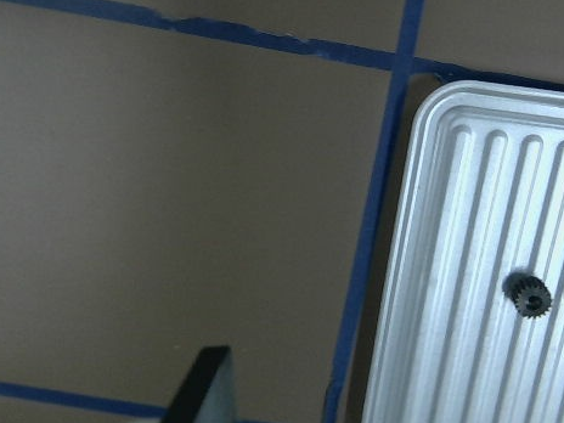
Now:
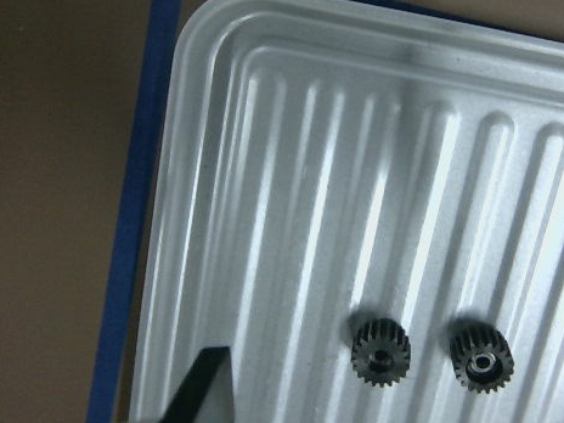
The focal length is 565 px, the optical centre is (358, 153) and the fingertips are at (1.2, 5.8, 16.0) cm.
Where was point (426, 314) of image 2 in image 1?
[557, 271]
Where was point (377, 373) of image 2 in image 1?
[532, 310]
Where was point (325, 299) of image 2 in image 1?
[493, 266]
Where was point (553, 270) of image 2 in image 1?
out of view
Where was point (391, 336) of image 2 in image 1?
[538, 287]
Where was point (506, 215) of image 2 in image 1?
out of view
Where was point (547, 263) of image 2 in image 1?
out of view
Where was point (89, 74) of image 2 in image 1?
[347, 136]
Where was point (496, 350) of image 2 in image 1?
out of view
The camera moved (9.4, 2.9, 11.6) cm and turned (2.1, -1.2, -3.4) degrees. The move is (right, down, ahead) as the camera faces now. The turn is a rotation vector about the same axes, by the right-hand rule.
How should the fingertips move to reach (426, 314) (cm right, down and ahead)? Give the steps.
Same point in image 1: (557, 271)
Lens distortion: small
Corrected for the turn = (557, 271) rotated by (-2.1, 1.2, 3.4) degrees = (564, 306)
Shift in x = 564 - 426 = 138 px
Pixels from centre = 564 - 358 = 206 px
Depth = (focal length * move right - pixels from centre * move ahead) / shift = (565 * 9.4 - 206 * 11.6) / 138 = (5311 - 2389.6) / 138 = 2921.4 / 138 = 21.2 cm
Right of the camera = (x - centre x) * depth / focal length = (426 - 358) * 21.2 / 565 = 2.6 cm
Down from the camera = (y - centre y) * depth / focal length = (314 - 153) * 21.2 / 565 = 6.0 cm
From the fingertips = (right, down, depth) - fingertips = (2.6, 6.0, 21.2) - (1.2, 5.8, 16.0) = (1.4, 0.2, 5.2) cm
Between the fingers? no
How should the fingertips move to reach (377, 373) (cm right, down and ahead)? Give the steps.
Same point in image 1: (532, 310)
Lens distortion: small
Corrected for the turn = (532, 310) rotated by (-2.1, 1.2, 3.4) degrees = (537, 344)
Shift in x = 537 - 377 = 160 px
Pixels from centre = 537 - 358 = 179 px
Depth = (focal length * move right - pixels from centre * move ahead) / shift = (565 * 9.4 - 179 * 11.6) / 160 = (5311 - 2076.4) / 160 = 3234.6 / 160 = 20.2 cm
Right of the camera = (x - centre x) * depth / focal length = (377 - 358) * 20.2 / 565 = 0.7 cm
Down from the camera = (y - centre y) * depth / focal length = (373 - 153) * 20.2 / 565 = 7.9 cm
From the fingertips = (right, down, depth) - fingertips = (0.7, 7.9, 20.2) - (1.2, 5.8, 16.0) = (-0.5, 2.1, 4.2) cm
Between the fingers? no
